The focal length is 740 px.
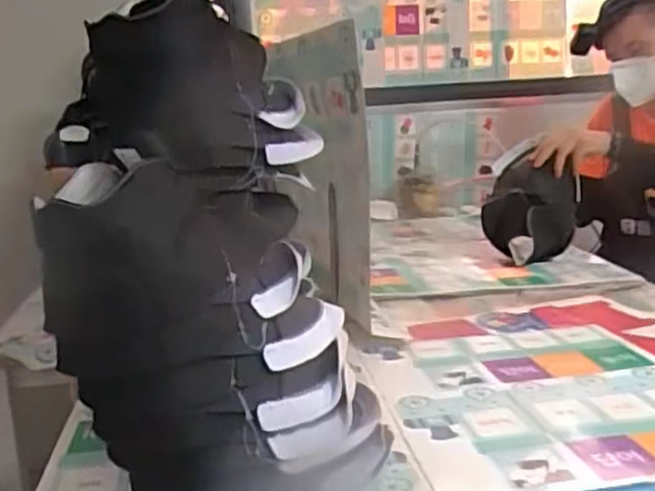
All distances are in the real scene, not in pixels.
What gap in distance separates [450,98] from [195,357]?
81.18 inches

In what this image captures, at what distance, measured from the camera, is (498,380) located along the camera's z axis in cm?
101.1

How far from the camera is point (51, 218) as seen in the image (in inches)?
23.76

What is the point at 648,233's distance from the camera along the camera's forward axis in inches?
85.19

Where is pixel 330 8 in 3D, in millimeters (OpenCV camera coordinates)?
(8, -692, 2148)

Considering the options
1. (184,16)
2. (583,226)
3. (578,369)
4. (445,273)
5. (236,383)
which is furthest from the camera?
(583,226)

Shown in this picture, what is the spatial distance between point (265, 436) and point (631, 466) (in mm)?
385

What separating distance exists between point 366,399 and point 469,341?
1.363 feet

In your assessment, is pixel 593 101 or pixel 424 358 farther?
pixel 593 101

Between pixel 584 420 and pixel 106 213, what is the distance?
1.999 feet

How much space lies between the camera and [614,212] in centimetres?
214.9

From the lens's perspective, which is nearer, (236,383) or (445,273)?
(236,383)

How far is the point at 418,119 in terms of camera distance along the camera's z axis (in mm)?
2454

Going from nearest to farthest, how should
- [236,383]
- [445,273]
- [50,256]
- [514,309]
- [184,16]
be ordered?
[50,256] < [236,383] < [184,16] < [514,309] < [445,273]

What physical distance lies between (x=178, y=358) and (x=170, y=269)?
0.252 ft

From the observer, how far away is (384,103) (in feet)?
8.058

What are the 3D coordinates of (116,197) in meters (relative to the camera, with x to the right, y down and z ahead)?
(-0.174, -0.040, 0.612)

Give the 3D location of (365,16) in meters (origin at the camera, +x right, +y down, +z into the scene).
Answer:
(0.114, -0.689, 2.207)

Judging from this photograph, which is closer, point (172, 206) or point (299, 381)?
point (172, 206)

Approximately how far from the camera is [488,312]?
1.391 meters

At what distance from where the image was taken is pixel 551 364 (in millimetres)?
1081

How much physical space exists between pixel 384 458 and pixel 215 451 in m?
0.204

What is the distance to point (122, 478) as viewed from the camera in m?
0.798
